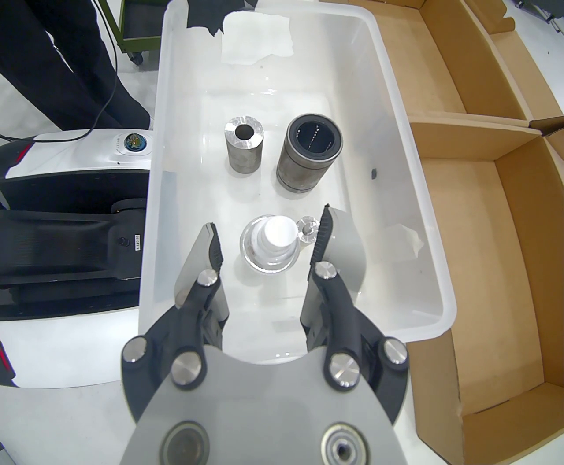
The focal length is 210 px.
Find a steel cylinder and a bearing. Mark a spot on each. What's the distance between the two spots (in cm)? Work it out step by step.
Steel cylinder: at (243, 148), depth ≈ 20.0 cm
Bearing: at (308, 154), depth ≈ 17.9 cm
Difference across the image ≈ 6.1 cm
Depth difference = 20.0 - 17.9 = 2.1 cm
Total distance = √(difference across the image² + depth difference²) = √(6.1² + 2.1²) = 6.5 cm
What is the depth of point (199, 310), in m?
0.075
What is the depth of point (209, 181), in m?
0.242
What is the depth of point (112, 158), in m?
0.469
